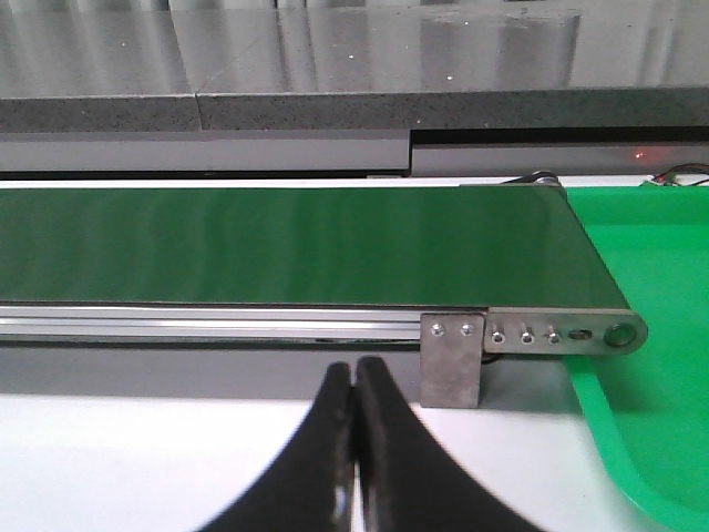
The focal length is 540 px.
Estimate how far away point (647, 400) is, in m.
0.32
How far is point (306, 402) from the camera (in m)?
0.33
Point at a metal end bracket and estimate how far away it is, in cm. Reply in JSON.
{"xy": [454, 357], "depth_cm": 30.1}
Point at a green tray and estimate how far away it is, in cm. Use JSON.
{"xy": [648, 366], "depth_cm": 34.0}
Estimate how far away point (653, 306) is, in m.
0.39
